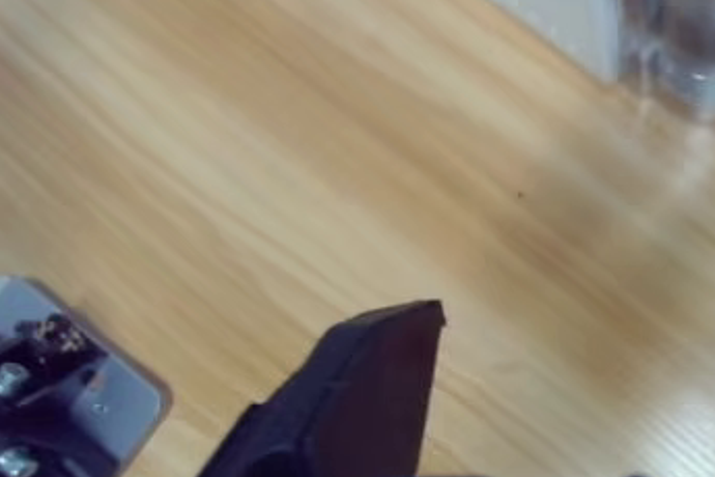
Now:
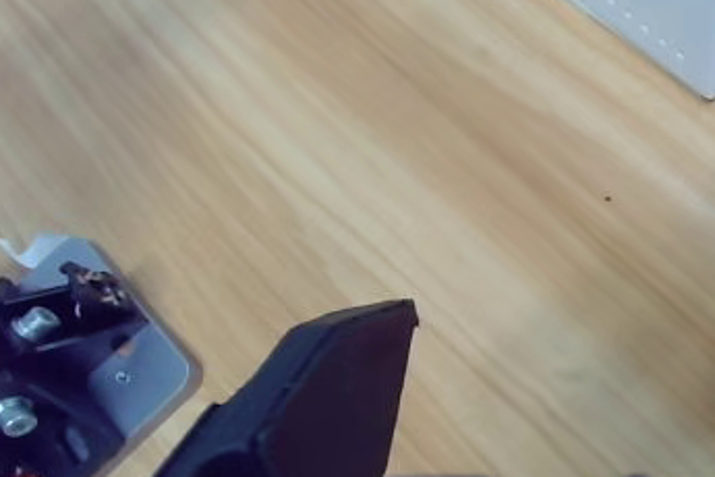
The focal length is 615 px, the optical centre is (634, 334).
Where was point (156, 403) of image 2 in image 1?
[137, 427]
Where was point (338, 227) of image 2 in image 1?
[266, 244]
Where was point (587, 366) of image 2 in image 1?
[519, 358]
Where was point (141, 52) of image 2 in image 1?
[22, 68]
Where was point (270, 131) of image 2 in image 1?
[175, 147]
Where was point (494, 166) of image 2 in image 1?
[406, 169]
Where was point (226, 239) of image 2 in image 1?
[160, 265]
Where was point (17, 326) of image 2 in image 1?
out of view
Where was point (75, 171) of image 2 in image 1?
out of view
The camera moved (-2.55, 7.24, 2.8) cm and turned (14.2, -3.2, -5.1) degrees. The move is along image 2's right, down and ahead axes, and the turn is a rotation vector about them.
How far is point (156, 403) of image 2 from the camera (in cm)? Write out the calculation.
In image 1: (137, 427)
Lens distortion: small
Corrected for the turn = (137, 427) rotated by (-14.2, 3.2, 5.1) degrees = (151, 539)
Parallax in y = 539 - 403 = 136 px
Pixels from centre = 539 - 334 = 205 px
Depth = (focal length * move down - pixels from centre * move ahead) / parallax = (615 * 7.24 - 205 * 2.8) / 136 = (4452.6 - 574) / 136 = 3878.6 / 136 = 28.5 cm
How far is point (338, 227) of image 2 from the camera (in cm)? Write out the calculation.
In image 1: (266, 244)
Lens distortion: small
Corrected for the turn = (266, 244) rotated by (-14.2, 3.2, 5.1) degrees = (317, 368)
Parallax in y = 368 - 227 = 141 px
Pixels from centre = 368 - 334 = 34 px
Depth = (focal length * move down - pixels from centre * move ahead) / parallax = (615 * 7.24 - 34 * 2.8) / 141 = (4452.6 - 95.2) / 141 = 4357.4 / 141 = 30.9 cm
